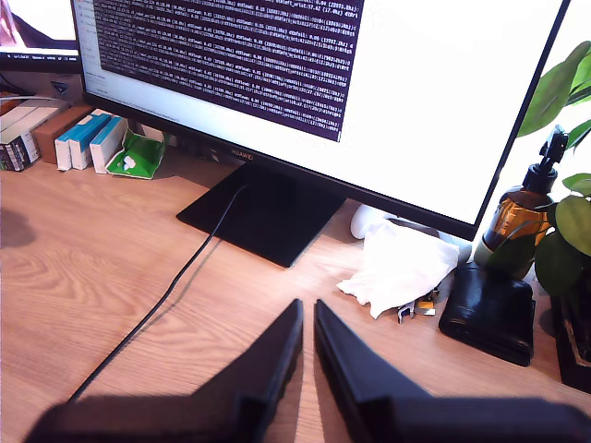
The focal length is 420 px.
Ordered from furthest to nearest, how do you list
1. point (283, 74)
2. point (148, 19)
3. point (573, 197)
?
point (148, 19)
point (283, 74)
point (573, 197)

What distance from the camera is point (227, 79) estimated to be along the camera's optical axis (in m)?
0.476

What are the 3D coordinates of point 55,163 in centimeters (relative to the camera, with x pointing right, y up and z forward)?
(-39.0, 9.2, 67.2)

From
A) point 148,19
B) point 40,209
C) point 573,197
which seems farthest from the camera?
point 40,209

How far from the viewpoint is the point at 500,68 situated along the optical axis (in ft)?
1.130

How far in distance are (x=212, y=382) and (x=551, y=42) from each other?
360 mm

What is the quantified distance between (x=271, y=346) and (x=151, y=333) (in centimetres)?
38.1

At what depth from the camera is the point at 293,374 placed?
101mm

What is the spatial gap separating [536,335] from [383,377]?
0.468 metres

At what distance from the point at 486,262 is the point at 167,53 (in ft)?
1.506

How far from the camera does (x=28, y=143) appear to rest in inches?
25.55

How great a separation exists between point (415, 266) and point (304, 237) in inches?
6.14

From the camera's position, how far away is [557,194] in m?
0.464

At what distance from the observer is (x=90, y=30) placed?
54.7cm

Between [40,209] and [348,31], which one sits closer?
[348,31]

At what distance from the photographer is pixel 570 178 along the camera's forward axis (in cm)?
40.2

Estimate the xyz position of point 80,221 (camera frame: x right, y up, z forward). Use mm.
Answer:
(-297, 1, 569)

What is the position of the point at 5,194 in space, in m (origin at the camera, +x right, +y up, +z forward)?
(-0.422, 0.039, 0.602)

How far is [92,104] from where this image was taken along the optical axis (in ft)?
1.988

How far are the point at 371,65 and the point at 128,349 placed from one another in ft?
1.190

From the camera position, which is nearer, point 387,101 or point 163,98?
point 387,101

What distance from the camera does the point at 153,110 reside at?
21.83 inches
